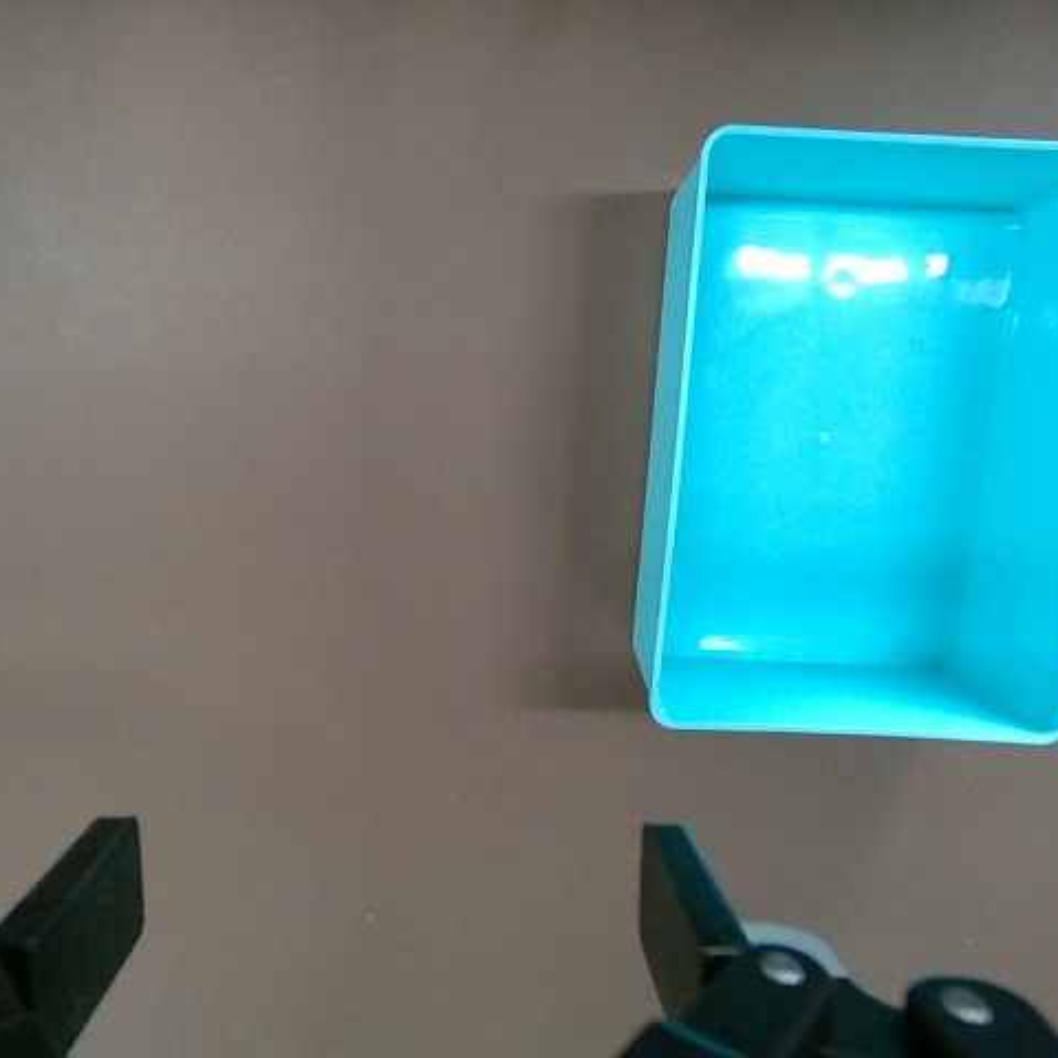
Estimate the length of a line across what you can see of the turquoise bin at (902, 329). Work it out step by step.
Physical span ≈ 31.6 cm
Edges: (869, 733), (921, 138)
Span in the image = sqrt((921 - 869)^2 + (733 - 138)^2) = 597 px
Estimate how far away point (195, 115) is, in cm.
51.8
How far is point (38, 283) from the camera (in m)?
0.536
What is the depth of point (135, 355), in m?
0.544
